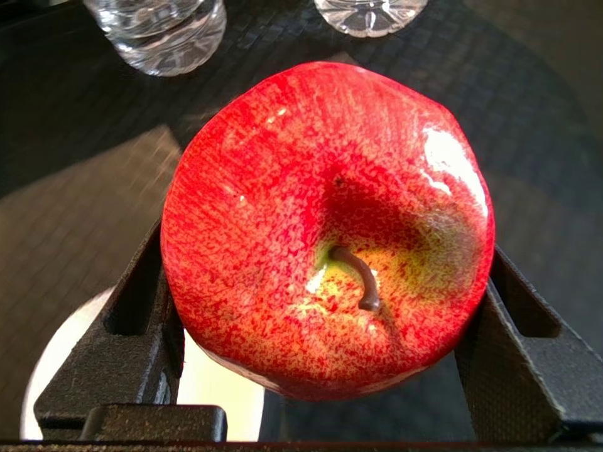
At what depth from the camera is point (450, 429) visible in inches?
6.69

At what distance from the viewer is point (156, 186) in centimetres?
22.7

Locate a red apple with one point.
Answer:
(327,226)

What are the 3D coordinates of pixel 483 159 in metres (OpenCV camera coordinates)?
(0.089, -0.033, 0.202)

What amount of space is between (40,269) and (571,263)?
0.266 meters

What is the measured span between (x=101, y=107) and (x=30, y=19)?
9.3 centimetres

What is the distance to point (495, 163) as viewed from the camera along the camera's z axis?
20.1 cm

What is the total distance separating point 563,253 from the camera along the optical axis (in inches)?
7.21

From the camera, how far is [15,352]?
20.2cm

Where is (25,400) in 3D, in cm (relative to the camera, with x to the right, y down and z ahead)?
(-13.6, 8.6, 19.2)

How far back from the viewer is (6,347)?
0.204 m

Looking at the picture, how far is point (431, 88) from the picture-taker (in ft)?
0.720

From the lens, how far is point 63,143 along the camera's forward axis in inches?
9.54
